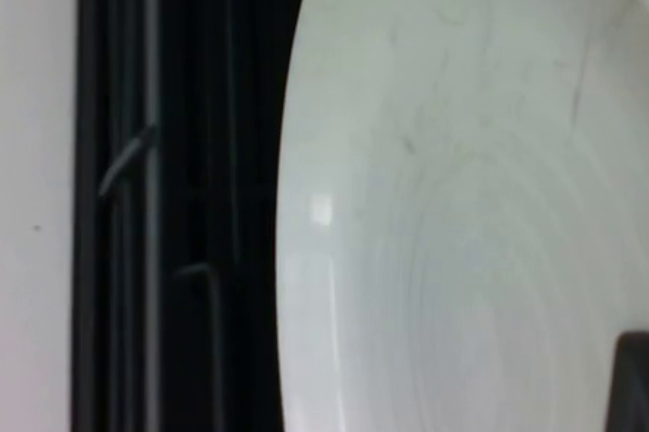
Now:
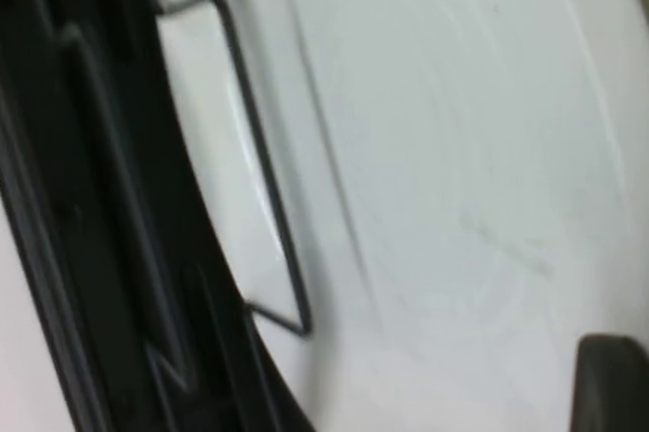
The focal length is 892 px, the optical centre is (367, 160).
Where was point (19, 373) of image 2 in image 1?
out of view
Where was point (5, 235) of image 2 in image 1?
[69, 426]
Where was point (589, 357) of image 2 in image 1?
on the gripper
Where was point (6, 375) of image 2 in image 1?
out of view
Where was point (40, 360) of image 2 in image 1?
out of view
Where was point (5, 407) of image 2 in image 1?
out of view
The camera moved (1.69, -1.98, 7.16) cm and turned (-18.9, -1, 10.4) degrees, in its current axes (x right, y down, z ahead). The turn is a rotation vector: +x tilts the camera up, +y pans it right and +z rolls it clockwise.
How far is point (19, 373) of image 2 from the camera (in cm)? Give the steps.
Match in image 1: out of view, so can't triangulate
Depth ≈ 27.9 cm
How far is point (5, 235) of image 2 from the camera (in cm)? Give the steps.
Match in image 1: (69, 426)
Lens distortion: small
Without the rotation = (69, 426) rotated by (18.9, 1, -10.4) degrees = (124, 170)
Disparity in x = 124 − 5 = 119 px
Pixels from centre = 124 − 367 = -243 px
Depth = (focal length × move right − pixels from centre × move ahead) ÷ disparity = (892 × 1.69 − (-243) × 7.16) ÷ 119 = (1507.48 − (-1739.88)) ÷ 119 = 3247.36 ÷ 119 = 27.3 cm
